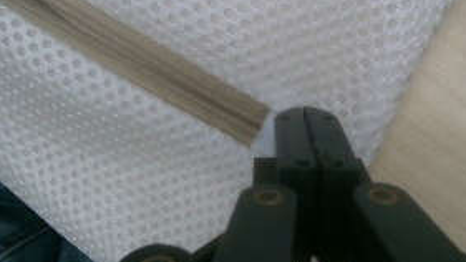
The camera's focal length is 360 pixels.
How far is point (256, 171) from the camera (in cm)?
8.0
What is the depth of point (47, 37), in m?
0.10
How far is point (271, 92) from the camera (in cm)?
10.0
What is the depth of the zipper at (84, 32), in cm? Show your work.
True span ≈ 1.3 cm
Edges: (75, 48), (98, 9)
Span in the image = √((98 - 75)² + (48 - 9)²) = 45 px
Distance from the camera = focal length · true span / span in the image = 360 · 1.3 / 45 = 10.4 cm
